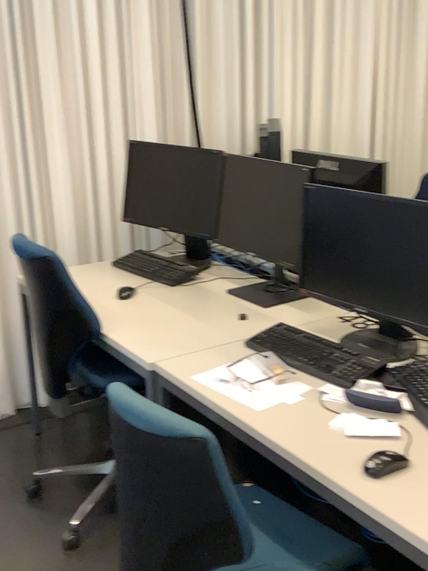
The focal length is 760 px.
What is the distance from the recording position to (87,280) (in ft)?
10.2

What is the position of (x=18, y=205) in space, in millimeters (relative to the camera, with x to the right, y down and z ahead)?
(-869, -358, 3446)

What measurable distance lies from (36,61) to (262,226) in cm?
132

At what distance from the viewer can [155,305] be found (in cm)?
278

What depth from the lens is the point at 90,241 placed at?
3662 mm

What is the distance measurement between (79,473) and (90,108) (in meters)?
1.61

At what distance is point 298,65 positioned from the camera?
400 centimetres

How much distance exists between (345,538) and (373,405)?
1.29ft

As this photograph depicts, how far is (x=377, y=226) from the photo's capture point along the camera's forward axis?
2180 mm

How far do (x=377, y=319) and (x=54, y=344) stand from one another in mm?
1059

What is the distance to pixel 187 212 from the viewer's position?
314cm

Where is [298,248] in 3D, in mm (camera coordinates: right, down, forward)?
(276, -122, 2484)

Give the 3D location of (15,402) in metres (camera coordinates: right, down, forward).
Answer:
(-0.93, 0.54, 3.61)

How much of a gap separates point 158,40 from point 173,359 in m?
1.86

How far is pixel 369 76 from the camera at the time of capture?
14.0 ft

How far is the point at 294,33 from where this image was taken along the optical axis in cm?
395

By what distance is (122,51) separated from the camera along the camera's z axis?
3505 millimetres
